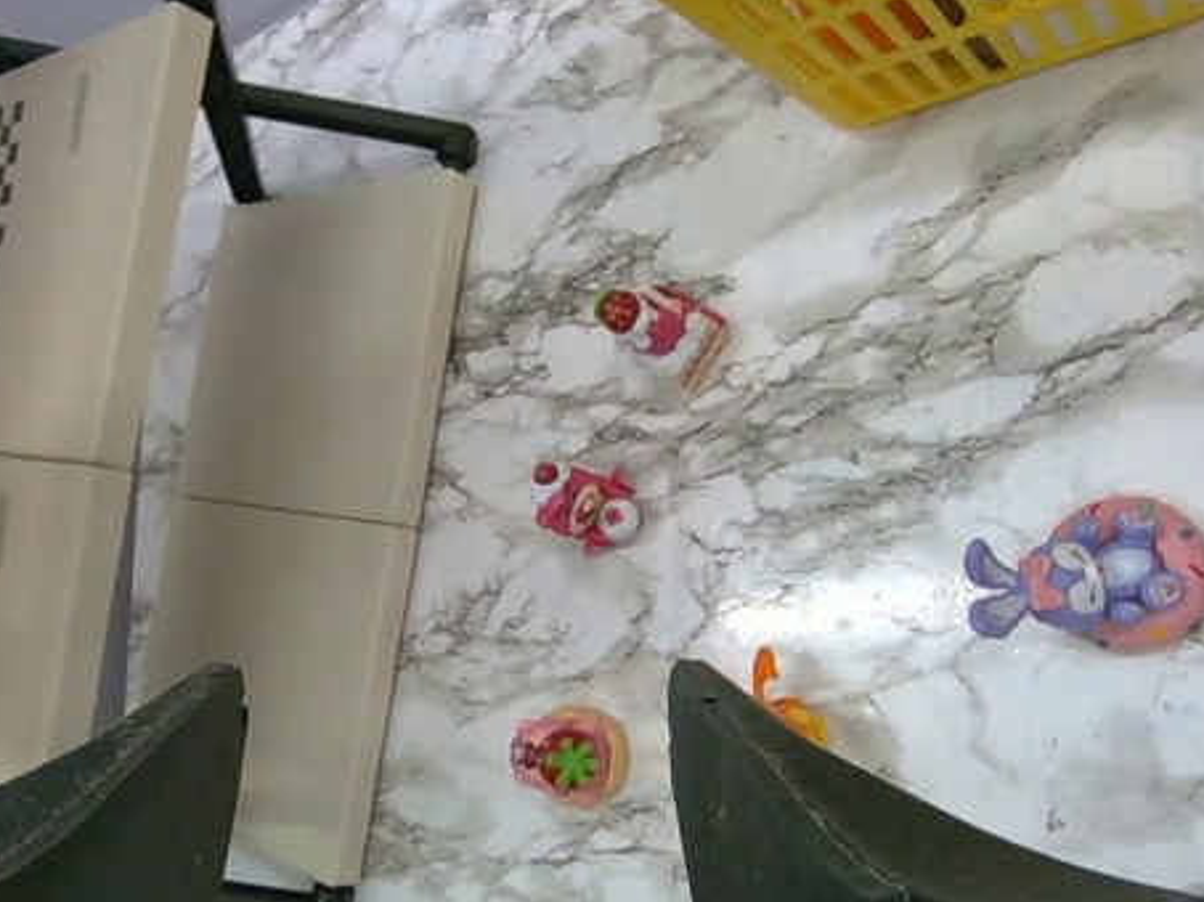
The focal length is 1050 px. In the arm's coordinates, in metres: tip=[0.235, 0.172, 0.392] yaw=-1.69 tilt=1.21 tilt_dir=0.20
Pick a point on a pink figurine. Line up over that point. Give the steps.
Pink figurine: at (584, 505)
Where the gripper would land: (1048, 748)
Offset right in the picture ≈ -0.196 m
Offset up in the picture ≈ 0.131 m
Picture right, in the arm's axes = (cos(yaw), sin(yaw)) = (cos(-1.69), sin(-1.69)) = (-0.119, -0.993)
Picture up, in the arm's axes = (-sin(yaw), cos(yaw)) = (0.993, -0.119)
Move = offset right · picture right + offset up · picture up = -0.196 · (-0.119, -0.993) + 0.131 · (0.993, -0.119) = (0.153, 0.179) m
Goal = tip + move = (0.235, 0.172) + (0.153, 0.179) = (0.388, 0.351) m
Length of the move = √(0.153² + 0.179²) = 0.235 m
Lined up before the move (within 0.02 m)? 0.235 ≥ 0.02, so no
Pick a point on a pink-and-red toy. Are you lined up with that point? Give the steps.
Pink-and-red toy: at (1120, 574)
Where the gripper would land: (1048, 748)
Offset right in the picture ≈ 0.040 m
Offset up in the picture ≈ 0.064 m
Picture right, in the arm's axes = (cos(yaw), sin(yaw)) = (cos(-1.69), sin(-1.69)) = (-0.119, -0.993)
Picture up, in the arm's axes = (-sin(yaw), cos(yaw)) = (0.993, -0.119)
Move = offset right · picture right + offset up · picture up = 0.040 · (-0.119, -0.993) + 0.064 · (0.993, -0.119) = (0.059, -0.047) m
Goal = tip + move = (0.235, 0.172) + (0.059, -0.047) = (0.294, 0.125) m
Length of the move = √(0.059² + (-0.047)²) = 0.075 m
Lined up (within 0.02 m)? 0.075 ≥ 0.02, so no
